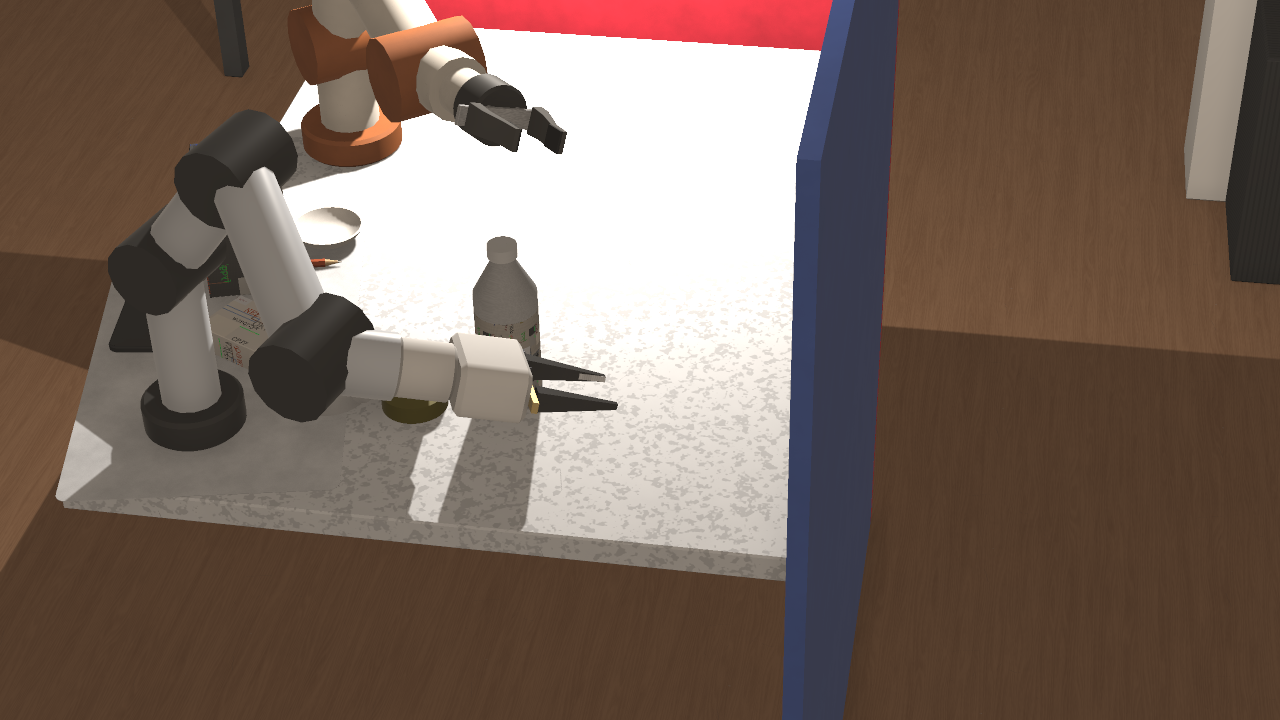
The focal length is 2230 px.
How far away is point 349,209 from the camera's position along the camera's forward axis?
2.543m

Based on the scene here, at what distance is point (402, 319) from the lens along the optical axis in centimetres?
240.0

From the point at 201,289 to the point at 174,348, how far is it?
0.213 feet

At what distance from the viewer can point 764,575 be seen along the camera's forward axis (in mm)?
2090

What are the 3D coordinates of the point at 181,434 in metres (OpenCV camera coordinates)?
(-0.453, 0.074, 2.203)

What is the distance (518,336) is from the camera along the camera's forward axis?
7.253ft

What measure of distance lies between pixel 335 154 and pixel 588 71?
0.373 m

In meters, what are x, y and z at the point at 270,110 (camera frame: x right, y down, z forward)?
(-0.720, -0.486, 4.349)

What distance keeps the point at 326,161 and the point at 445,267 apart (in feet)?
0.888

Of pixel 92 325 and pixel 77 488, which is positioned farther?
pixel 92 325

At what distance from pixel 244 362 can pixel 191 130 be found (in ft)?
6.774

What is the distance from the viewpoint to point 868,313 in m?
2.741

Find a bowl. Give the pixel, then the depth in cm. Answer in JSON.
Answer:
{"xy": [329, 226], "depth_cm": 254.4}

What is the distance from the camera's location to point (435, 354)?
1922 mm

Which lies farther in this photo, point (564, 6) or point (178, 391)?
point (564, 6)

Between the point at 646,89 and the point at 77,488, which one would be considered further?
the point at 646,89

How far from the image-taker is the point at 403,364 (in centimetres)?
191.0

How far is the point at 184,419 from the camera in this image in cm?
220.6
